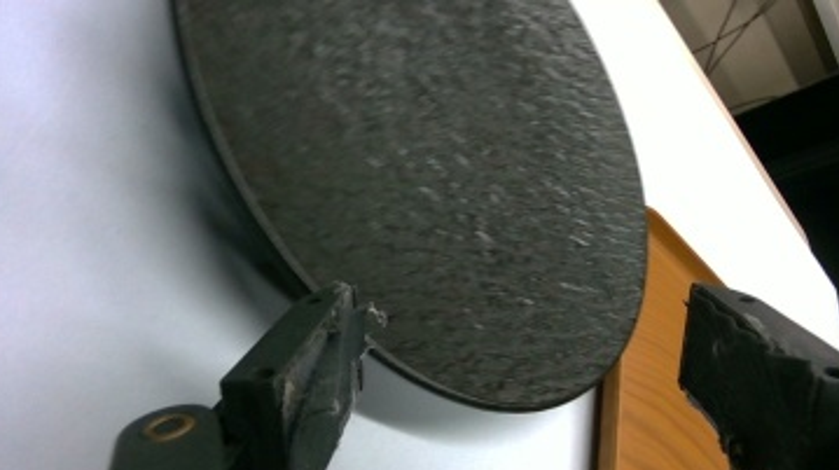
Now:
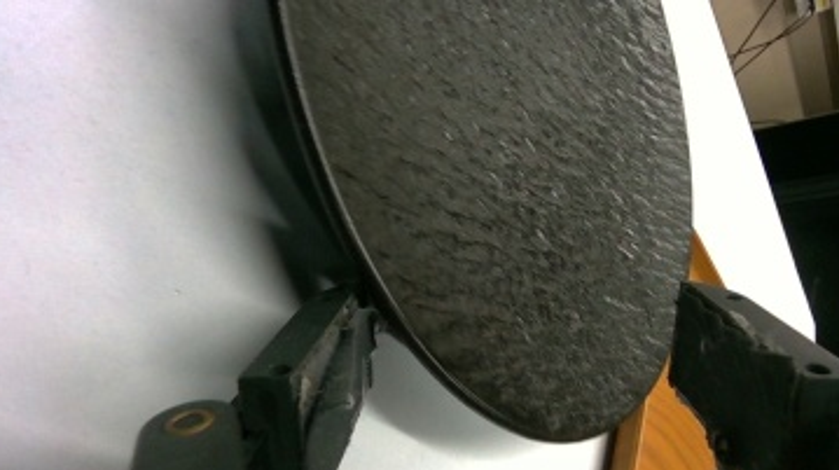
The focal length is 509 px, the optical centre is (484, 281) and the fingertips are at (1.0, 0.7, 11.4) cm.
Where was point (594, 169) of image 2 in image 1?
[534, 171]
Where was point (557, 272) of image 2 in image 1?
[505, 266]
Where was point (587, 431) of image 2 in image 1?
[546, 400]
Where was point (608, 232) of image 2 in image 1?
[558, 225]
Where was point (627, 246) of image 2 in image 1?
[580, 235]
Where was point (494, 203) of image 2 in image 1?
[430, 213]
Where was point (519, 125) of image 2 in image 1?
[448, 143]
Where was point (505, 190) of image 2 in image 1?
[440, 201]
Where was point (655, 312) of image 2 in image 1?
[616, 291]
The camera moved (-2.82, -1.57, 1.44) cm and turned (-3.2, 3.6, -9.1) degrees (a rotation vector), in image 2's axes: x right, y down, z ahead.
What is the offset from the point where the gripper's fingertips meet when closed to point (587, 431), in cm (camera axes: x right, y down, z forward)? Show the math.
In image 1: (546, 400)
Lens distortion: small
Without the rotation = (546, 400) rotated by (3.2, -3.6, 9.1) degrees = (496, 376)
Shift in x = 496 − 587 = -91 px
Pixels from centre = 496 − 484 = 12 px
Depth = (focal length × move right − pixels from centre × move ahead) / shift = (509 × (-2.82) − 12 × 1.44) / (-91) = (-1435.38 − 17.28) / (-91) = -1452.66 / (-91) = 16.0 cm
Right of the camera = (x − centre x) × depth / focal length = (587 − 484) × 16.0 / 509 = 3.2 cm
Down from the camera = (y − centre y) × depth / focal length = (431 − 281) × 16.0 / 509 = 4.7 cm
From the fingertips = (right, down, depth) − fingertips = (3.2, 4.7, 16.0) − (1.0, 0.7, 11.4) = (2.2, 4.0, 4.6) cm
Would closing now pinch that exact spot? no
